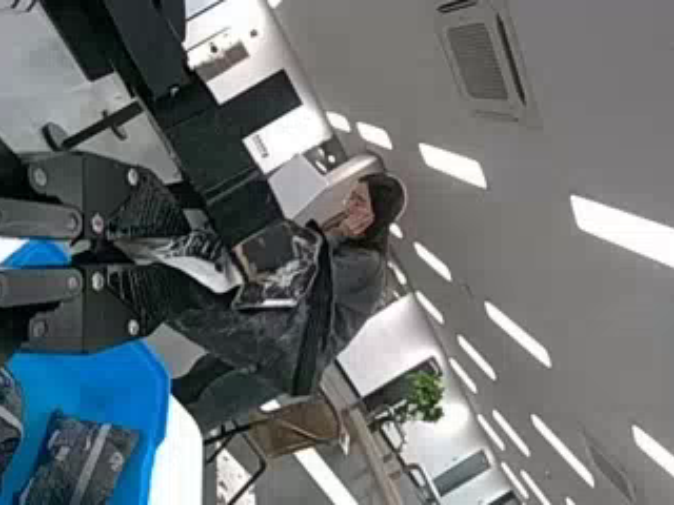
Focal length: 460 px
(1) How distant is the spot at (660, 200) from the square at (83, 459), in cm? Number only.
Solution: 280
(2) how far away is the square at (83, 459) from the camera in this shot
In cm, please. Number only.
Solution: 39
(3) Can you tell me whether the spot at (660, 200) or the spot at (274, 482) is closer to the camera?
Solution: spot at (660, 200)
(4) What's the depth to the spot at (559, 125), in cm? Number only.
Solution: 281
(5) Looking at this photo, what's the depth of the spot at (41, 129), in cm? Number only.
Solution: 273
